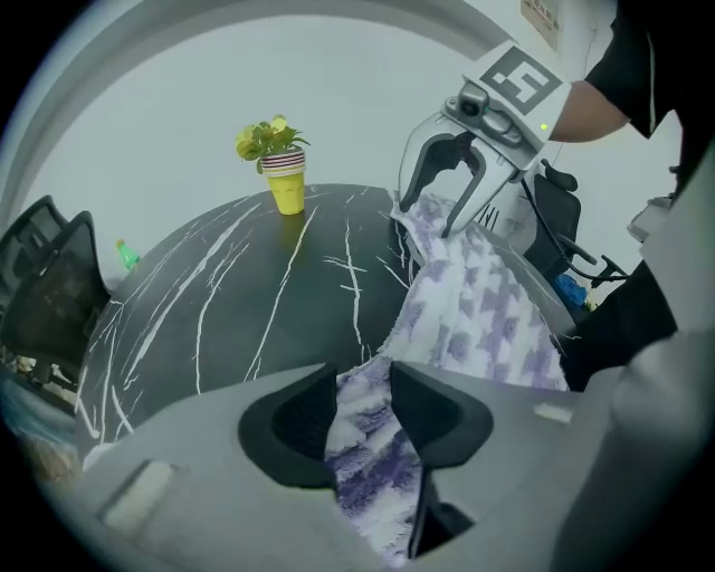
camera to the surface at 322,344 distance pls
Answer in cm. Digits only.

13.5

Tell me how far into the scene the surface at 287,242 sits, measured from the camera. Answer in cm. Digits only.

22.9

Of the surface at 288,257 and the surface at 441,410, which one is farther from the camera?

surface at 288,257

